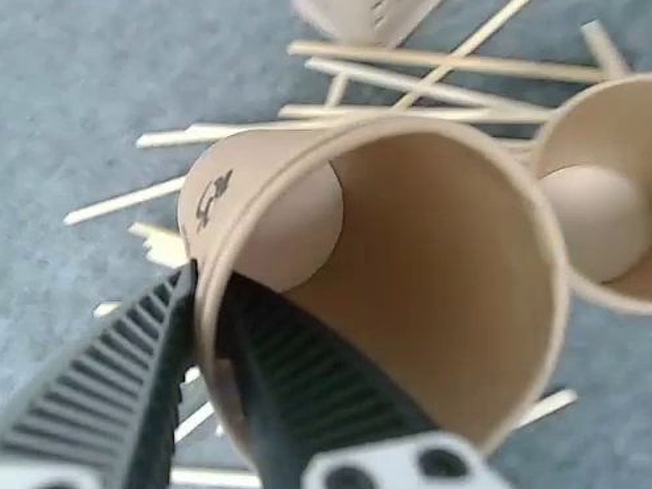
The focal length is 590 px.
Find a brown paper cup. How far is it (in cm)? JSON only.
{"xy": [601, 156], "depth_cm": 25.7}
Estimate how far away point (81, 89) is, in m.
0.373
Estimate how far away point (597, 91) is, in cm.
19.6
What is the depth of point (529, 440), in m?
0.266
